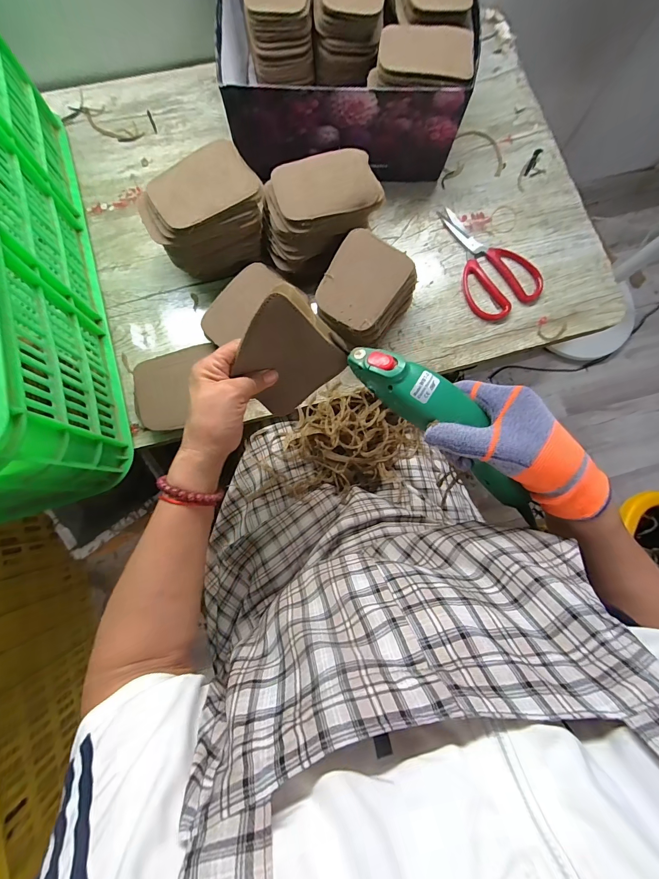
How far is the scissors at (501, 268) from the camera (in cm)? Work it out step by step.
Edge pixels: (439, 215), (543, 283)
True size across the view ~ 18.5 cm
Size in the image = sqrt((543 - 439)**2 + (283 - 215)**2) = 124 px
Focal length ~ 340 px
Distance = focal length * true size / size in the image = 340 * 18.5 / 124 = 50.7 cm
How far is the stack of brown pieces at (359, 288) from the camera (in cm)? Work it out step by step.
Edge pixels: (403, 252), (344, 340)
True size across the view ~ 14.2 cm
Size in the image = sqrt((403 - 344)**2 + (340 - 252)**2) = 106 px
Distance = focal length * true size / size in the image = 340 * 14.2 / 106 = 45.5 cm
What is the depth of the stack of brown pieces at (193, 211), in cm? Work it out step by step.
Edge pixels: (177, 162), (246, 266)
True size across the view ~ 16.5 cm
Size in the image = sqrt((246 - 177)**2 + (266 - 162)**2) = 125 px
Distance = focal length * true size / size in the image = 340 * 16.5 / 125 = 44.9 cm
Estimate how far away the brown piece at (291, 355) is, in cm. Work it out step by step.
Edge pixels: (230, 376), (312, 309)
True size across the view ~ 10.2 cm
Size in the image = sqrt((312 - 230)**2 + (376 - 309)**2) = 106 px
Distance = focal length * true size / size in the image = 340 * 10.2 / 106 = 32.7 cm
